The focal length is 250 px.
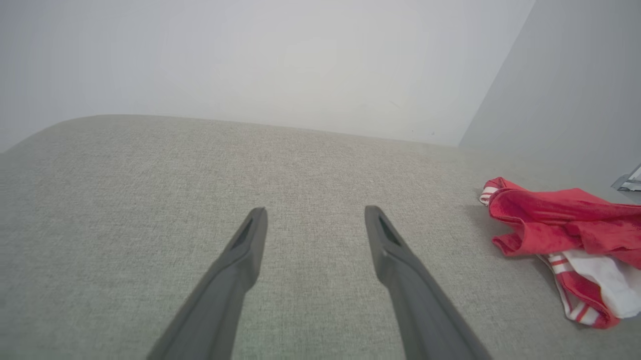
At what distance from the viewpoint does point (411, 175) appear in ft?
1.083

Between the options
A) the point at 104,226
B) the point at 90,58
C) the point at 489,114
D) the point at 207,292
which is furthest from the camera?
the point at 489,114

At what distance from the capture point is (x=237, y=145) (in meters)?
0.329

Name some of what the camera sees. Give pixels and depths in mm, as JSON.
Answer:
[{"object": "garment", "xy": [566, 240], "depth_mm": 219}]

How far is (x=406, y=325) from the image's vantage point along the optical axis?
65mm

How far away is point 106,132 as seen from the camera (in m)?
0.326

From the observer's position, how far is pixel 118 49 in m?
0.477

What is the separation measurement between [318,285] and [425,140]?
0.636 meters

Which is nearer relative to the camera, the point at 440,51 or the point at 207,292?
the point at 207,292

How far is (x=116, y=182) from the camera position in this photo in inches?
9.39

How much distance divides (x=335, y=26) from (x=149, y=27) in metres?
0.373

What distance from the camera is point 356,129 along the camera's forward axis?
65.8 cm

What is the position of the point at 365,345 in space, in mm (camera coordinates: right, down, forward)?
(29, 115, 158)

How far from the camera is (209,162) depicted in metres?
0.286

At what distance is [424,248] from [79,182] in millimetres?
344

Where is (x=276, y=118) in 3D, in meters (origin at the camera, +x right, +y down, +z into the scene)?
(-0.113, -0.132, 0.610)

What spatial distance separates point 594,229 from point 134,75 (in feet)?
2.489

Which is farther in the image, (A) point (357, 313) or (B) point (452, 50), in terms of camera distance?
(B) point (452, 50)
